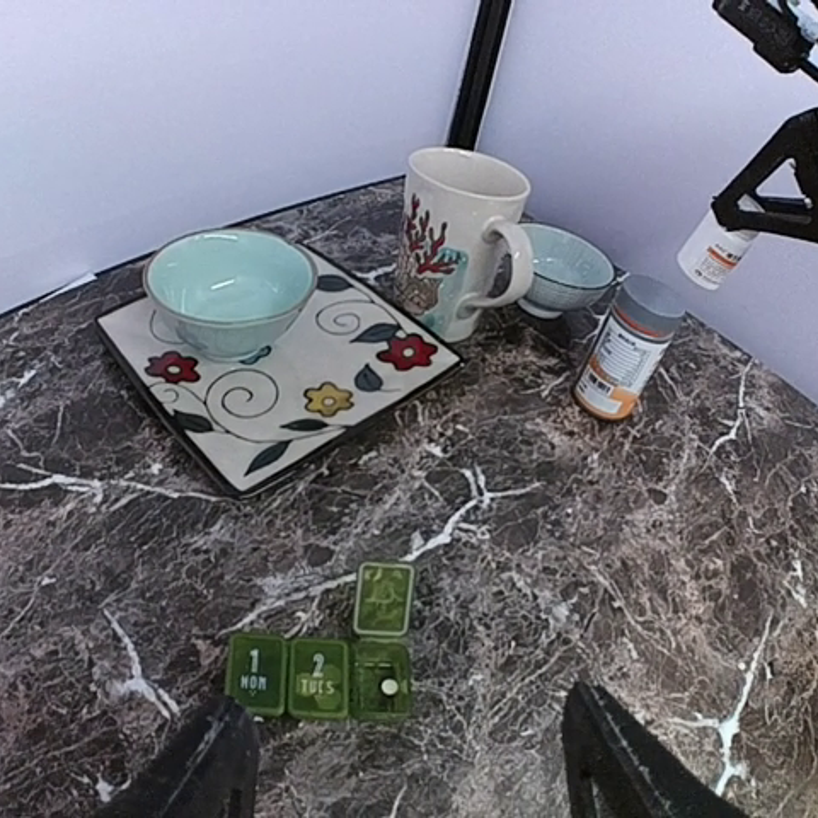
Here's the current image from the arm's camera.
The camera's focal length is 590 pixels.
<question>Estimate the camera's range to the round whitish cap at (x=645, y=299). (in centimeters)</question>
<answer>about 37.8 cm</answer>
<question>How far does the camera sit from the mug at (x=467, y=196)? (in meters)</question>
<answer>about 0.374 m</answer>
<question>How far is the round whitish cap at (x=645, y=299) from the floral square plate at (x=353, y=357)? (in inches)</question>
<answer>about 8.5 in</answer>
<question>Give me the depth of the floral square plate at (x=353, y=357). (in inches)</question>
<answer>about 17.1 in</answer>
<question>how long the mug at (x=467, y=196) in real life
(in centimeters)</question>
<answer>about 15.4 cm</answer>
